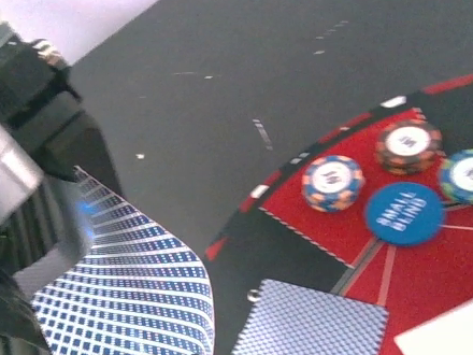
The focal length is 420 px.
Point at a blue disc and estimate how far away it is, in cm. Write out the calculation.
Pixel: (404, 213)
Edge pixels: (368, 226), (441, 202)
Size in pixels = √((441 − 368)² + (226 − 202)²) = 77 px
Real size ≈ 4.9 cm
Distance = focal length × real size / size in pixels = 420 × 4.9 / 77 = 26.7 cm
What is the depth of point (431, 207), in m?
0.278
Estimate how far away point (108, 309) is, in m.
0.138
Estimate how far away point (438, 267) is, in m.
0.263
